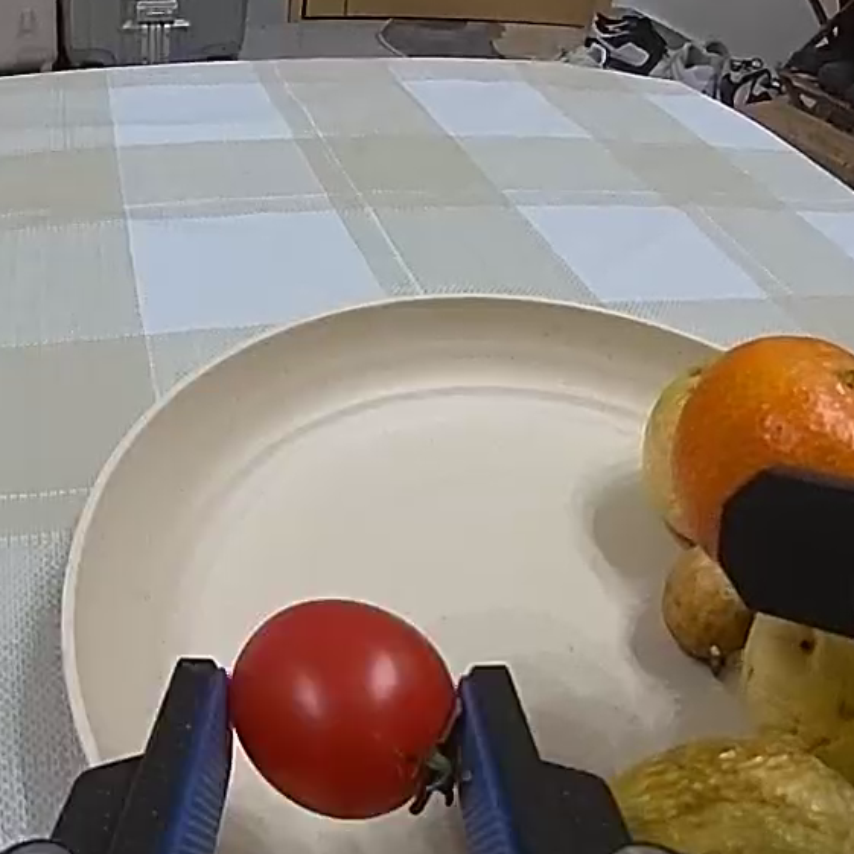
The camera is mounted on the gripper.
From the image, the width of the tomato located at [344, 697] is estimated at 0.027m.
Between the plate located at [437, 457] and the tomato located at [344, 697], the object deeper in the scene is the plate.
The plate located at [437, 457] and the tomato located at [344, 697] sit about 0.131m from each other.
